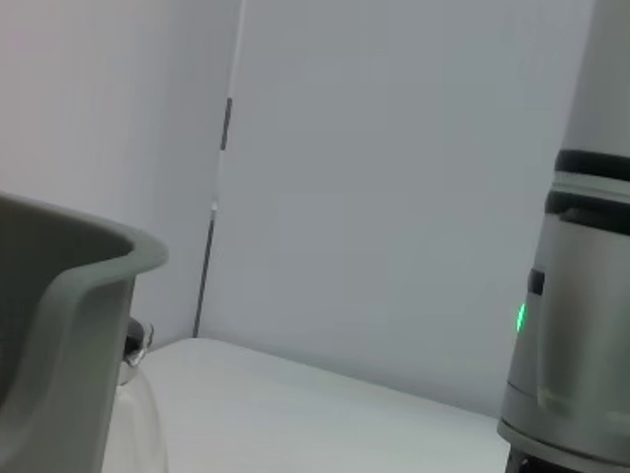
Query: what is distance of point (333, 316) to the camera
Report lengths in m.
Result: The camera is 0.898 meters from point (333, 316).
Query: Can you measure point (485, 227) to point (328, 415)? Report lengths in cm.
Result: 20.8 centimeters or so.
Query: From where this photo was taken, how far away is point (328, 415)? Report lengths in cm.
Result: Estimated at 77.0 centimeters.
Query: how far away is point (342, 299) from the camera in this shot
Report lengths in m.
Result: Maybe 0.894 meters.
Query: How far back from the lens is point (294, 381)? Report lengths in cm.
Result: About 83.7 centimeters from the camera.
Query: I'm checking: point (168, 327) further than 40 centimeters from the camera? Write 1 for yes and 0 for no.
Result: 1
